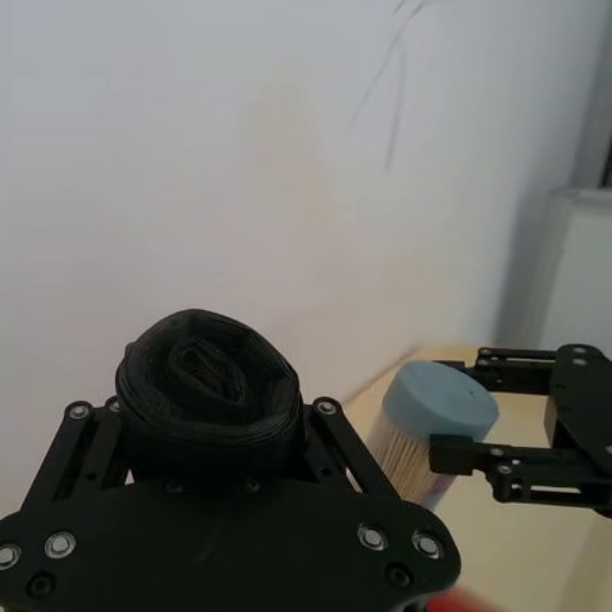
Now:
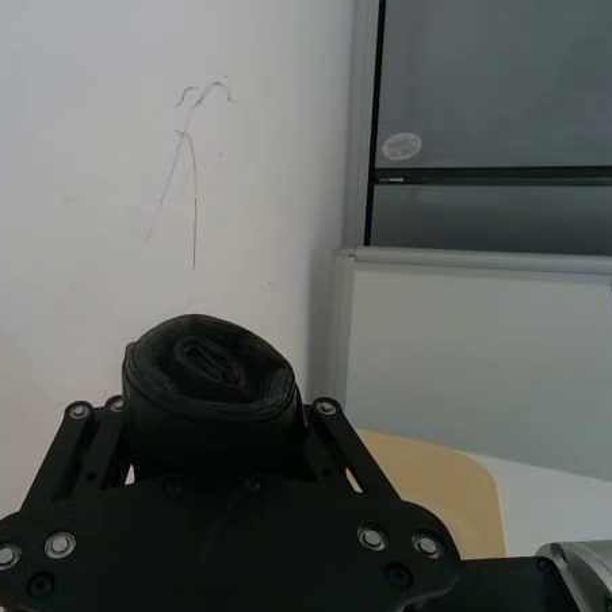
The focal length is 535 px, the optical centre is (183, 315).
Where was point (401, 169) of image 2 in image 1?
out of view
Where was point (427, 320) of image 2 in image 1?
out of view
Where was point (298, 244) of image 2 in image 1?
[504, 182]
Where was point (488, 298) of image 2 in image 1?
out of view
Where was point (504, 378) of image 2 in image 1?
out of view
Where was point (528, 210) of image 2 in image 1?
out of view
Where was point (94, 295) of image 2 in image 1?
[286, 180]
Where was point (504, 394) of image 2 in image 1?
out of view
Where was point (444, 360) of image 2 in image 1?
out of view
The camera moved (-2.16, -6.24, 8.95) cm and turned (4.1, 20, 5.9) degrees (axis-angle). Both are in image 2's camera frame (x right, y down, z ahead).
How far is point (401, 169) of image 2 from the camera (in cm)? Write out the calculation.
In image 1: out of view, so can't triangulate
Depth ≈ 126.0 cm
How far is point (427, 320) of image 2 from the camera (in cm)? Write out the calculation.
In image 1: out of view, so can't triangulate
Depth ≈ 88.6 cm
